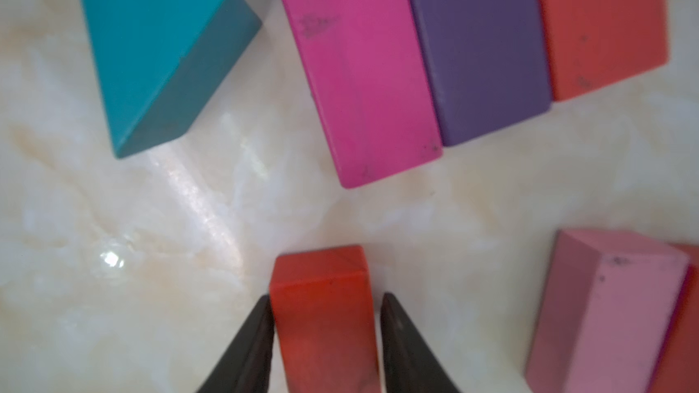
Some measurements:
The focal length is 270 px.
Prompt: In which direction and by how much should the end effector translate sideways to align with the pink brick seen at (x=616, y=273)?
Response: 8.7 centimetres to the right

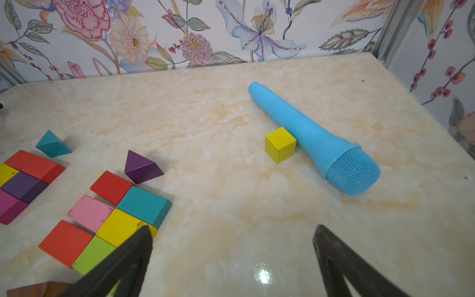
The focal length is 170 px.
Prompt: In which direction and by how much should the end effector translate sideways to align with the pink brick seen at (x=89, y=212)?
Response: 18.0 centimetres to the left

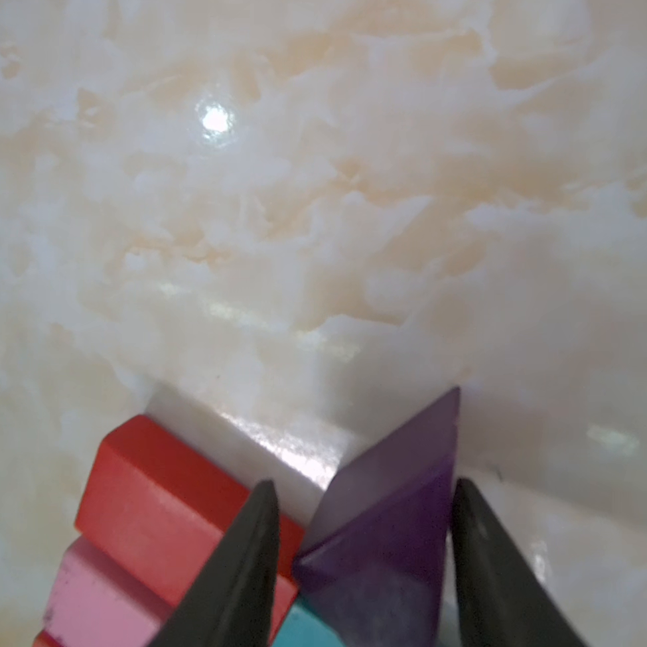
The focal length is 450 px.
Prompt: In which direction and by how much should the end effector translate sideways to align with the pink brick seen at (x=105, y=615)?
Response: 7.1 centimetres to the left

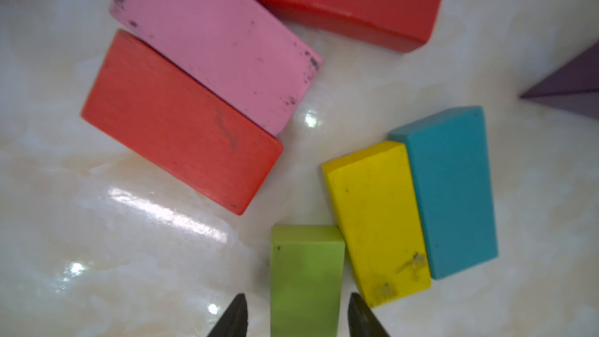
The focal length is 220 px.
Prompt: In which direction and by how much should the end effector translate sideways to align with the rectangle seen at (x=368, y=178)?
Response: 2.6 centimetres to the right

